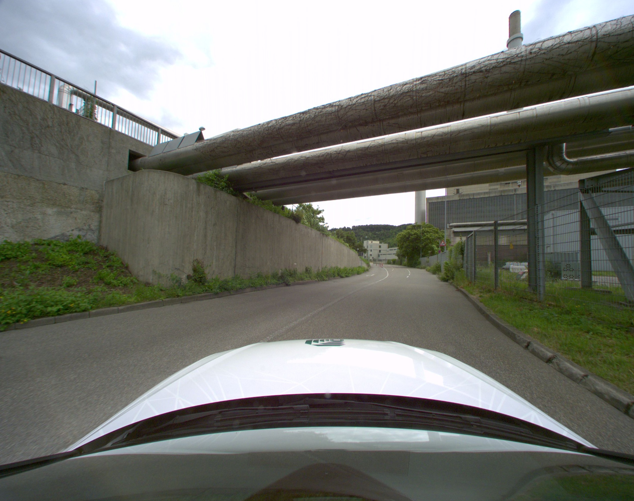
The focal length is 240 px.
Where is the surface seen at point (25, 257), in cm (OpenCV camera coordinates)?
(-876, 24, 701)

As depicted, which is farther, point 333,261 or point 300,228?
point 333,261

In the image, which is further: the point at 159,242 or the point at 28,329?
the point at 159,242

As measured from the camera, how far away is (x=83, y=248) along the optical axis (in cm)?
815

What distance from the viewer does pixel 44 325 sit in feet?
15.7

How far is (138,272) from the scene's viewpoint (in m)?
8.16

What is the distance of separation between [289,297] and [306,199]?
8.11 meters

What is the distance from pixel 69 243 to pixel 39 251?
76 centimetres

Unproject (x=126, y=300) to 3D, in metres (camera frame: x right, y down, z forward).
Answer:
(-5.07, 1.31, 6.17)

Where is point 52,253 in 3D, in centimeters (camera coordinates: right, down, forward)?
(-816, 13, 720)

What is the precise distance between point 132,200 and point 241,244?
4.42 meters

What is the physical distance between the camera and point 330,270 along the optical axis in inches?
755

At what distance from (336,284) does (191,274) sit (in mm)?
7497

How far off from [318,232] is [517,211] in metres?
13.8

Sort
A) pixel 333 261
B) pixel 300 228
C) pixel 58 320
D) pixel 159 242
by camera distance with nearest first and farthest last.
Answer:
1. pixel 58 320
2. pixel 159 242
3. pixel 300 228
4. pixel 333 261

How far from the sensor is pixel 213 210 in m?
10.00

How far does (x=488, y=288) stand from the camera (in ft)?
28.9

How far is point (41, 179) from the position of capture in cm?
836

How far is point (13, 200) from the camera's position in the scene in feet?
25.6

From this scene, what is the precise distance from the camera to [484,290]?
8.87 meters

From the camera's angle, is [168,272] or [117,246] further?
[117,246]

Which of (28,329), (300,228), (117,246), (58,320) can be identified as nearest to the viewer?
(28,329)

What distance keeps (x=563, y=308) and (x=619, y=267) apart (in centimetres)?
230
